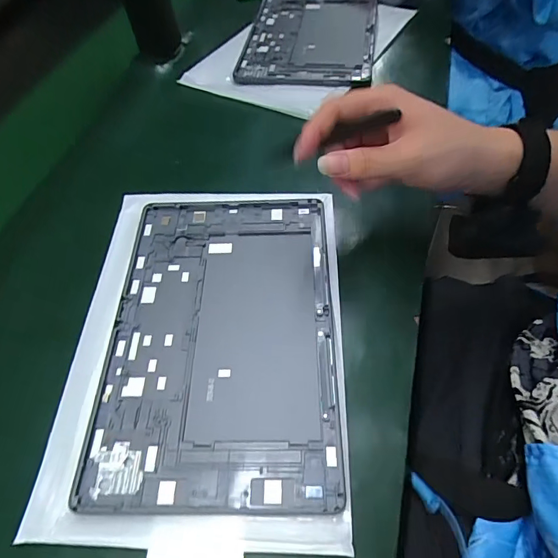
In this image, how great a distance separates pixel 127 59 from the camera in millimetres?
555

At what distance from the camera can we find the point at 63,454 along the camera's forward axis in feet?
0.919

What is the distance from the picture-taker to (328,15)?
658 mm

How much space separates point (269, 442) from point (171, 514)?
0.234 ft

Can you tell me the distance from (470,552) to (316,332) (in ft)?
0.663

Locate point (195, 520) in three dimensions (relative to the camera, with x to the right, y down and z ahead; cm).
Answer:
(-5.0, 14.3, 25.0)

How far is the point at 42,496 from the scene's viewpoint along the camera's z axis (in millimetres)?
268

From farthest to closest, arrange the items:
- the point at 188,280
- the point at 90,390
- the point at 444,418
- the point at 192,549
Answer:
the point at 444,418 > the point at 188,280 > the point at 90,390 > the point at 192,549

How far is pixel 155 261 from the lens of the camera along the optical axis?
36.4 cm

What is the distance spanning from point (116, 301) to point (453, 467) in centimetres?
32.0

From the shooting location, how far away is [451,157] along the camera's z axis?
27.7 cm

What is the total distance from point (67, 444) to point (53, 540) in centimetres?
5.6

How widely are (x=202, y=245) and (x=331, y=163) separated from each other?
145 millimetres

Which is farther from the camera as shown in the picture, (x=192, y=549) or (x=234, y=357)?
(x=234, y=357)

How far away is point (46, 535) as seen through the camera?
0.251 metres

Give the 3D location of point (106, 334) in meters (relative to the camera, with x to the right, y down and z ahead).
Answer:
(-0.132, 0.043, 0.324)

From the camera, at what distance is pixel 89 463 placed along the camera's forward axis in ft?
0.891

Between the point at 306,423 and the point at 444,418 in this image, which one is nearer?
the point at 306,423

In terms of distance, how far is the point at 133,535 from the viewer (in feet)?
0.808

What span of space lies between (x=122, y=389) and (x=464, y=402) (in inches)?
12.17

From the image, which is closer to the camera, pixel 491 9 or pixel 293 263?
pixel 293 263

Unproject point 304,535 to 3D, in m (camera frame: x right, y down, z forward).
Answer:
(0.015, 0.149, 0.243)

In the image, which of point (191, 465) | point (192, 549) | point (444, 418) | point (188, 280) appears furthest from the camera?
point (444, 418)
